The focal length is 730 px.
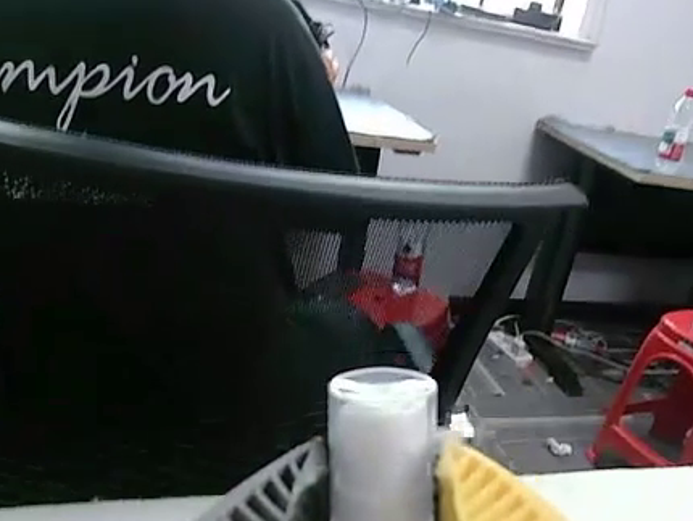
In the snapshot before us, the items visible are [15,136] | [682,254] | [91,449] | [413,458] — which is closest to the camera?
[413,458]

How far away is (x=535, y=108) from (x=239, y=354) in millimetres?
1847

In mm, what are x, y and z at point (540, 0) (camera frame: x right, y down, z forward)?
(591, -787, 2224)

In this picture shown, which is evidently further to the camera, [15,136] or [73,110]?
[73,110]

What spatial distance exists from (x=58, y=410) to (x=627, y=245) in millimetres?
2041

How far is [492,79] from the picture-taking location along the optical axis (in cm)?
221.3

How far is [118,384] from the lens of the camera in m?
0.64

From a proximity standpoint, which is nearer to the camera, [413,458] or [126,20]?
[413,458]

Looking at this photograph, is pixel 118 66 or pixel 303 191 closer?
pixel 303 191

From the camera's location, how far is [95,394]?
0.65 meters

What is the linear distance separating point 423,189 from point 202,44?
0.29 m

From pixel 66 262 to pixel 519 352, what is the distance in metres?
1.87

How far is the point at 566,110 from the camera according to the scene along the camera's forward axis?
228.2 cm

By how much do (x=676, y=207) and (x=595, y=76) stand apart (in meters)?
0.49

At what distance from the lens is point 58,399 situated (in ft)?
2.12

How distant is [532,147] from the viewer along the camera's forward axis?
7.582 ft

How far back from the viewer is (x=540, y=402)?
199.1 cm

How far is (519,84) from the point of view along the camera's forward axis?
223.2 cm

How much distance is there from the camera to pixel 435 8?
83.40 inches

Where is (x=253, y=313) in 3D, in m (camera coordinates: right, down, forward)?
(-0.078, 0.045, 0.621)

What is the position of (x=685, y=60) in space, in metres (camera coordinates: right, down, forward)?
(1.079, -0.637, 2.284)

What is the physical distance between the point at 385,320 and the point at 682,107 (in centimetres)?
161.8

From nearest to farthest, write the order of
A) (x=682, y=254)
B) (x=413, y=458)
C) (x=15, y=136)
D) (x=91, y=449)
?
(x=413, y=458) < (x=15, y=136) < (x=91, y=449) < (x=682, y=254)
